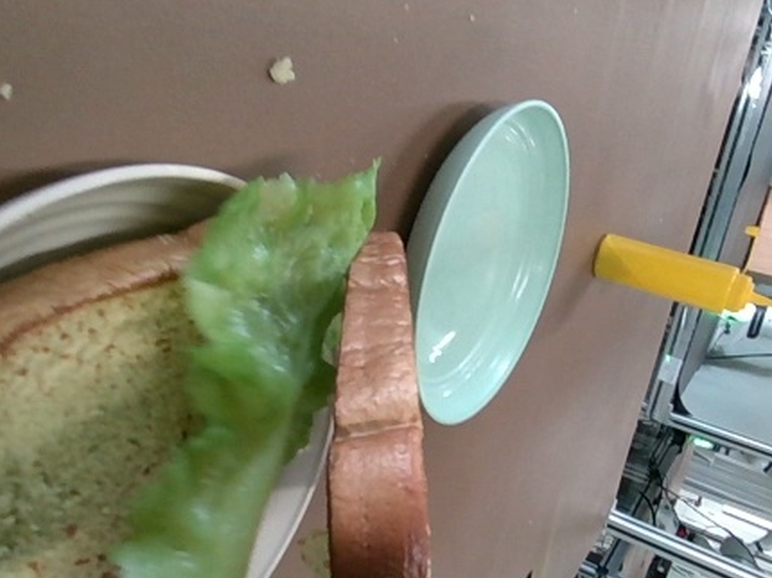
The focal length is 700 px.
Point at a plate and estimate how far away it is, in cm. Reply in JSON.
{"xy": [485, 239], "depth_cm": 44.2}
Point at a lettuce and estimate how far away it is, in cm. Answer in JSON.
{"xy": [266, 271], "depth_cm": 18.6}
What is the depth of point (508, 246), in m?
0.475
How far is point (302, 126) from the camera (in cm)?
26.8
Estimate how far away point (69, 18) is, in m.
0.178
